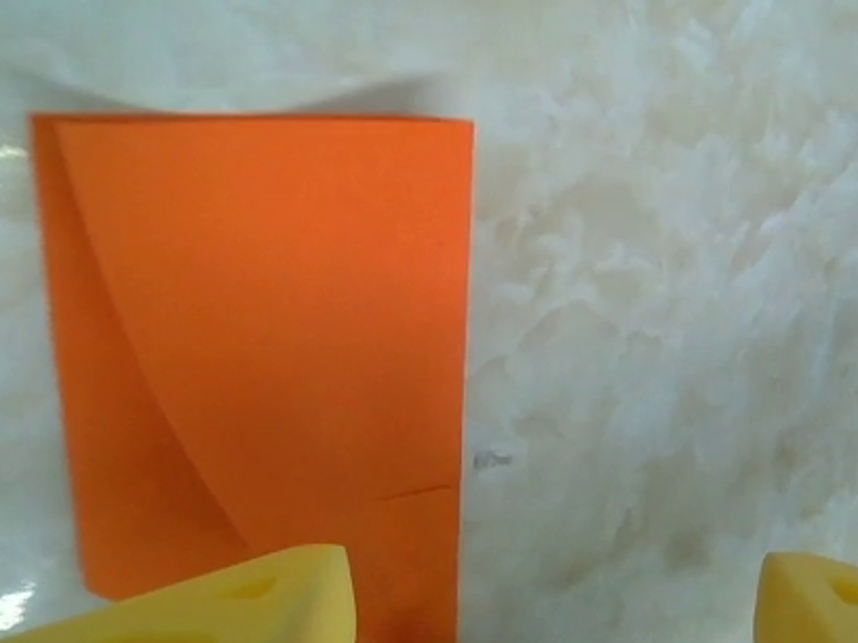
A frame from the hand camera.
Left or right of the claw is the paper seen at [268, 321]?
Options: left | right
left
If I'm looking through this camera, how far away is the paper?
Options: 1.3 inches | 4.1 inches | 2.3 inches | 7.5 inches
7.5 inches
